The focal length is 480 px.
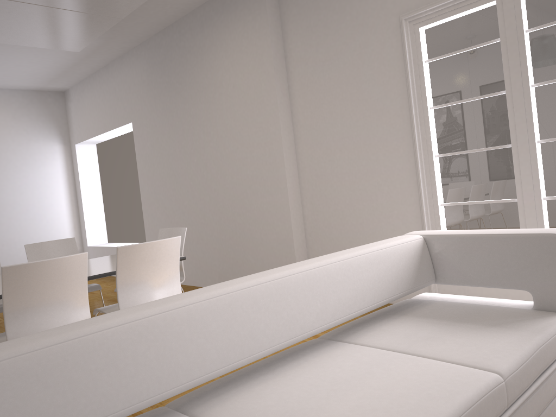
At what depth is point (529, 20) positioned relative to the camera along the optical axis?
344 cm

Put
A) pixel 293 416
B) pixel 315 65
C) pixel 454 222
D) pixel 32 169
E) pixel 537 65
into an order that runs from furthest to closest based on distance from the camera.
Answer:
pixel 32 169
pixel 315 65
pixel 454 222
pixel 537 65
pixel 293 416

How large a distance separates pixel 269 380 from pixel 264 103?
391 centimetres

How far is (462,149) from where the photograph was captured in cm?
388

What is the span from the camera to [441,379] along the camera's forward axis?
4.92 feet

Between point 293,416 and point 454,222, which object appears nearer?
point 293,416

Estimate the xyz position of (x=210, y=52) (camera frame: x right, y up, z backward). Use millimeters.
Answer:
(-806, 1754, -5784)

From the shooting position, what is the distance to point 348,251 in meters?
2.18

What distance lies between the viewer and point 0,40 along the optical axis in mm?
5753

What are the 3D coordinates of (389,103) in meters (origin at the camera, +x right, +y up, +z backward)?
(0.99, 0.84, -4.28)

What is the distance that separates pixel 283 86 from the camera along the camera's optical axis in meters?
5.11

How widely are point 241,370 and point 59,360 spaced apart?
2.37ft

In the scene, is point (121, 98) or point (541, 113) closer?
point (541, 113)

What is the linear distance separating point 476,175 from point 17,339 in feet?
11.3

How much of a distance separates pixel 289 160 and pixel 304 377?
3611mm

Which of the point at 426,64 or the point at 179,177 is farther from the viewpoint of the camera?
the point at 179,177

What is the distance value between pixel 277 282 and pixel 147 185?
5793 mm

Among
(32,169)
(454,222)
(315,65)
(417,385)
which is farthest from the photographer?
(32,169)

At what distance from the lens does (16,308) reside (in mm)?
2705

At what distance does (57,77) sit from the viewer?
8219 mm

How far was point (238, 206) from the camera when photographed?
5.68m

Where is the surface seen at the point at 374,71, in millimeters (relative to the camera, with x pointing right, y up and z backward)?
(877, 1144, -4354)

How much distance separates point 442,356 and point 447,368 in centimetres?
12
